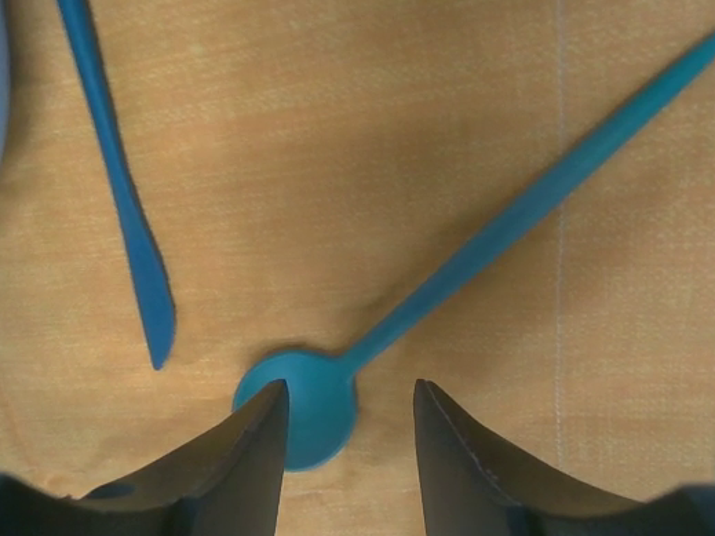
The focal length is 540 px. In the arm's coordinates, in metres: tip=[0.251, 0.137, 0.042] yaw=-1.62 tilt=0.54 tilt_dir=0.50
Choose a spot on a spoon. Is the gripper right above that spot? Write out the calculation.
Spoon: pixel (320, 379)
Where the gripper would land: (372, 347)
Error right in the image ≈ -0.017 m
Error up in the image ≈ -0.015 m
Image right, in the arm's axes = (cos(yaw), sin(yaw)) = (cos(-1.62), sin(-1.62)) = (-0.049, -0.999)
Image up, in the arm's axes = (-sin(yaw), cos(yaw)) = (0.999, -0.049)
Move = error right × image right + error up × image up = -0.017 × (-0.049, -0.999) + (-0.015) × (0.999, -0.049) = (-0.014, 0.018) m
Target = tip + move = (0.251, 0.137) + (-0.014, 0.018) = (0.237, 0.155) m
Length of the move = √((-0.014)² + 0.018²) = 0.023 m
Lined up (within 0.02 m)? 0.023 ≥ 0.02, so no
